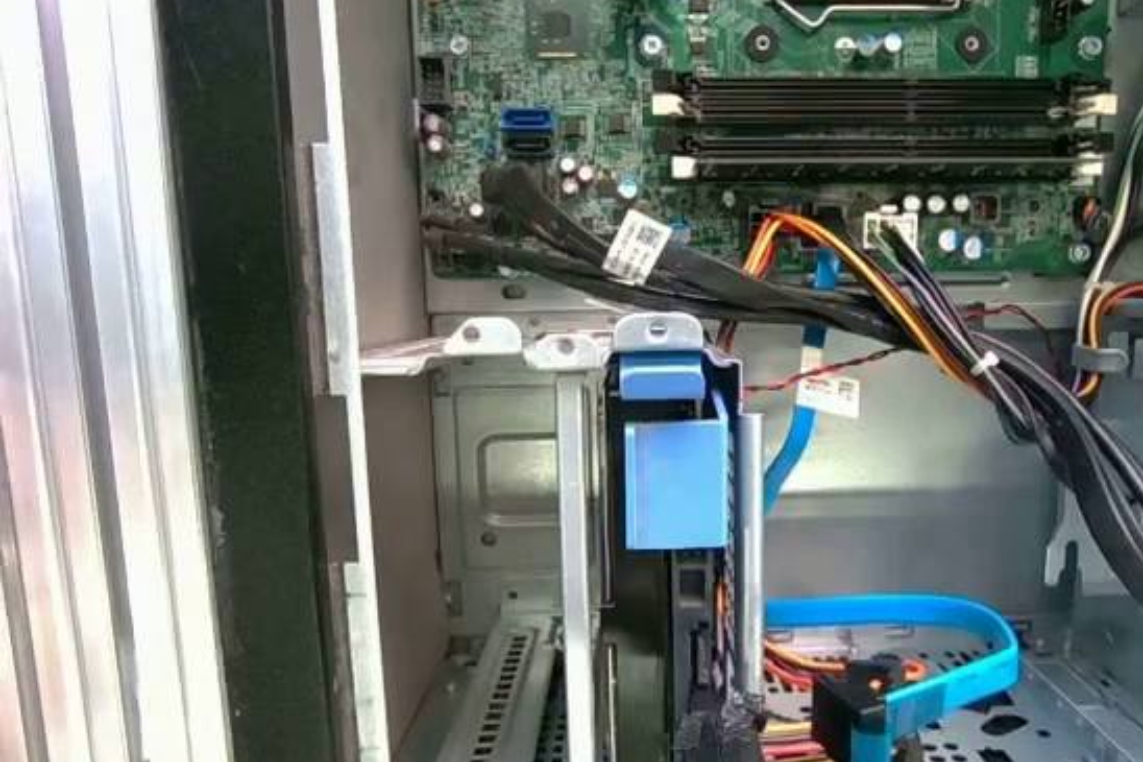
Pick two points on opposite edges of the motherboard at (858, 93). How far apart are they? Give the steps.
True size ~ 23.7 cm
Edges: (418, 93), (1108, 93)
Size in the image = 1108 - 418 = 690 px
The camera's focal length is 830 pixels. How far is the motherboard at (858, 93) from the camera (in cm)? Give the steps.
Distance = focal length * true size / size in the image = 830 * 23.7 / 690 = 28.5 cm
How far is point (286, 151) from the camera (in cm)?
13.9
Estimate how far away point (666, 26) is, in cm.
28.5
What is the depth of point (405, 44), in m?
0.277
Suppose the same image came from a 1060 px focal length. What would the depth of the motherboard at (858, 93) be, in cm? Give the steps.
Distance = focal length * true size / size in the image = 1060 * 23.7 / 690 = 36.4 cm
